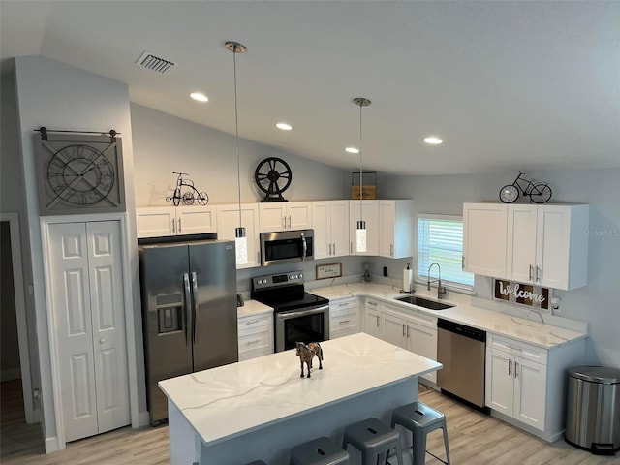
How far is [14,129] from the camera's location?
4332 millimetres

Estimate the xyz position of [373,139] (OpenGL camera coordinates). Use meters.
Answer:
(0.63, 0.92, -4.57)

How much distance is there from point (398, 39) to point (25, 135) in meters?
3.14

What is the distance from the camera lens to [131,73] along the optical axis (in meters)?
3.86

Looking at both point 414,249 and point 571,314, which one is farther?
point 414,249

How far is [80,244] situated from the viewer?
13.3ft

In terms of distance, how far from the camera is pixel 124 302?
4.30 meters

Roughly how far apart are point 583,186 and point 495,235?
885 millimetres

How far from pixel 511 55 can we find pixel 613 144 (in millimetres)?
1670

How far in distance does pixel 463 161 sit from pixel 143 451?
404 cm

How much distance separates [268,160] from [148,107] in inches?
59.7

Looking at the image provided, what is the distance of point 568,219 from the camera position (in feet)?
13.2

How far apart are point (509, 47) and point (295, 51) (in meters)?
1.20

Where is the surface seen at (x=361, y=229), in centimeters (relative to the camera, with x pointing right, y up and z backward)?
(40, 3, -354)

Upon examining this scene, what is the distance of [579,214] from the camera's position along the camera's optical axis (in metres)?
4.09

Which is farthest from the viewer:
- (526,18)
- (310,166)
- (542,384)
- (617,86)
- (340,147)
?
(310,166)

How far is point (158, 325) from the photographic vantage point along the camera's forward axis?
437cm

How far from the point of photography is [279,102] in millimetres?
3879

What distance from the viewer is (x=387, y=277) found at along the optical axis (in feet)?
21.0

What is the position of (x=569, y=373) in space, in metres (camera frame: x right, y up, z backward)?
(2.29, -1.25, -4.06)

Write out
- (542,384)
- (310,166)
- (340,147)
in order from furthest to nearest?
(310,166)
(340,147)
(542,384)

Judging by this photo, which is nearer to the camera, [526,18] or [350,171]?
[526,18]
